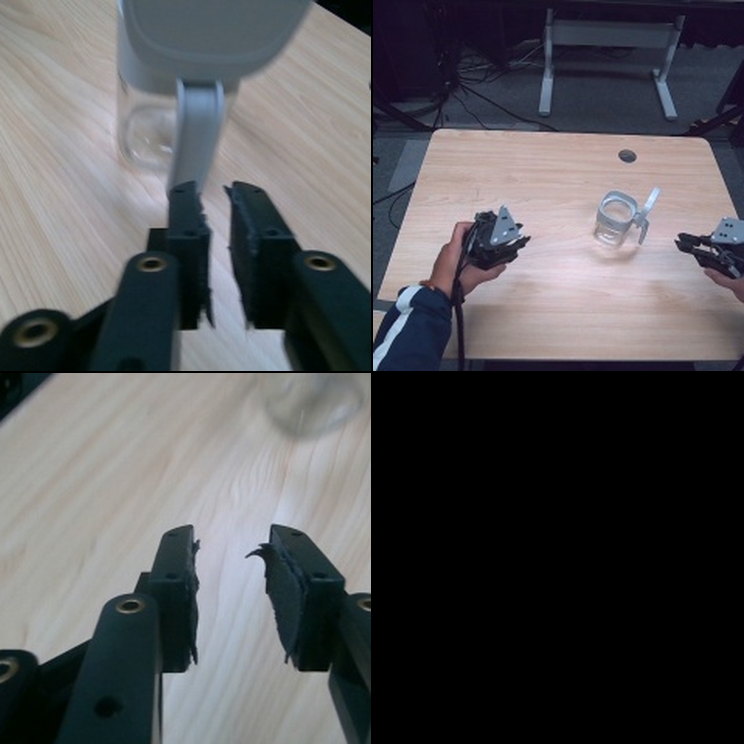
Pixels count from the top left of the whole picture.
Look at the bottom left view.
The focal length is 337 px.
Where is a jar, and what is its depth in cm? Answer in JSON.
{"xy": [316, 398], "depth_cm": 28.1}
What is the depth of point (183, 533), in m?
0.116
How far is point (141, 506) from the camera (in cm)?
27.6
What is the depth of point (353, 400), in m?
0.270
